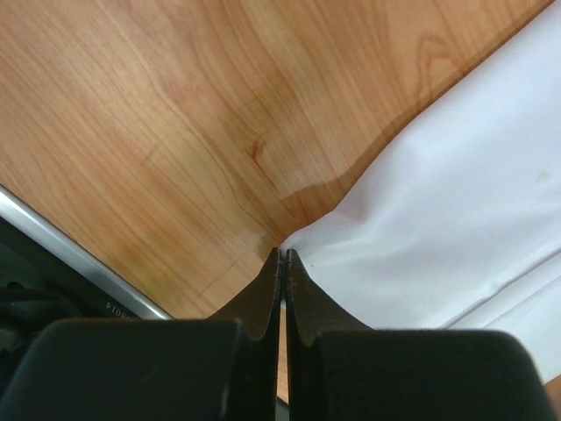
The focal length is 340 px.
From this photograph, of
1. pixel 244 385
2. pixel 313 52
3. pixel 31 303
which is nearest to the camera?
pixel 244 385

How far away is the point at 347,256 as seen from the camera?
0.547ft

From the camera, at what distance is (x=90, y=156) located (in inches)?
5.24

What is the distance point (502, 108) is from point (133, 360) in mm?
168

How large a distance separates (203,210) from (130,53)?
67mm

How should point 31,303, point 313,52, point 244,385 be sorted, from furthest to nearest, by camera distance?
1. point 31,303
2. point 313,52
3. point 244,385

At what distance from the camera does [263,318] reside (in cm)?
7.7

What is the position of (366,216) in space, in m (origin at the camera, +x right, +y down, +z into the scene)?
(0.037, 0.001, 0.156)

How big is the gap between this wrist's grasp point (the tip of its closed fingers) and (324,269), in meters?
0.03

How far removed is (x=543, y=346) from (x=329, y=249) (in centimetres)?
17.9

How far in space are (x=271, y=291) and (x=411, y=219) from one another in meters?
0.09

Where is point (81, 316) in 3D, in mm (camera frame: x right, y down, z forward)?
(-95, 48, 157)

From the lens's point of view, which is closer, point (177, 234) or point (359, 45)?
point (359, 45)

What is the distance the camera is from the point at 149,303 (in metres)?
0.17

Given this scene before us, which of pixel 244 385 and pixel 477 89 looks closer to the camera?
pixel 244 385

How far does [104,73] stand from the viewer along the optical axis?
121 mm

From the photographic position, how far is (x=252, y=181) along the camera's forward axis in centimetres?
14.8

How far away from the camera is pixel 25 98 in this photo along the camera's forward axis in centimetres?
12.1

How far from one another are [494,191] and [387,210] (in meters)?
0.06

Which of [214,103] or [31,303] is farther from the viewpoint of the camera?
[31,303]

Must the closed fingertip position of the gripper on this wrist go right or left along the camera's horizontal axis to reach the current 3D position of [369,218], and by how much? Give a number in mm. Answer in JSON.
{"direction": "right", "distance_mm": 39}

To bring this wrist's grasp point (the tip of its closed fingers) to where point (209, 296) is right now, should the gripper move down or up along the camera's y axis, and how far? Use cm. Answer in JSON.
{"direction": "down", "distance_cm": 2.2}

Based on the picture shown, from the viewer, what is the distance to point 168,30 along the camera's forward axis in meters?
0.12

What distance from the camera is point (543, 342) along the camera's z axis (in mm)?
224

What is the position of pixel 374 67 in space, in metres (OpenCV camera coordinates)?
(0.035, -0.057, 0.134)

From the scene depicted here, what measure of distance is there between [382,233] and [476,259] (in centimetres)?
5.9

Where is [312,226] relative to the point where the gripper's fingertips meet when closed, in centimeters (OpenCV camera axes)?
(1.3, -1.4, 1.1)
